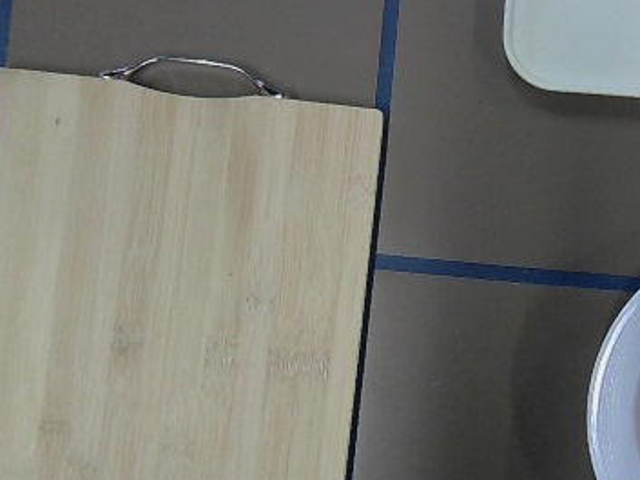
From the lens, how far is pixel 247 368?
1.734ft

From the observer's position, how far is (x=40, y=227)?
1.782 feet

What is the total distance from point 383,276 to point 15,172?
9.27 inches

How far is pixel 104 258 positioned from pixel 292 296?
0.118m

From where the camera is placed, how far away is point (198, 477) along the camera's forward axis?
0.530 meters

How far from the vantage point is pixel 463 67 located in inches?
20.77

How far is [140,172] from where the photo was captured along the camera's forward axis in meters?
0.538

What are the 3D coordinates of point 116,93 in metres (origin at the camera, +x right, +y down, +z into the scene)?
(-0.124, -0.091, 0.542)

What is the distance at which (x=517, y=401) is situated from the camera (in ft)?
1.711

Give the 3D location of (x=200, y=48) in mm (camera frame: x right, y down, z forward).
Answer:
(-74, -121, 544)

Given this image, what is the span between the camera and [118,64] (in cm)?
54.8

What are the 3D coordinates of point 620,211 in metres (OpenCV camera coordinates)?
(0.191, -0.019, 0.517)

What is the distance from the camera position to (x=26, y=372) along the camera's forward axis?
21.34 inches

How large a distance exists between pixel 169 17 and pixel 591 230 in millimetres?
299

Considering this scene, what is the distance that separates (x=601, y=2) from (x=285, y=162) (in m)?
0.224

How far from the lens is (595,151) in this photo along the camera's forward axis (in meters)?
0.519

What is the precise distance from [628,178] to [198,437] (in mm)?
314

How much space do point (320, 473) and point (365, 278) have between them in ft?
0.408
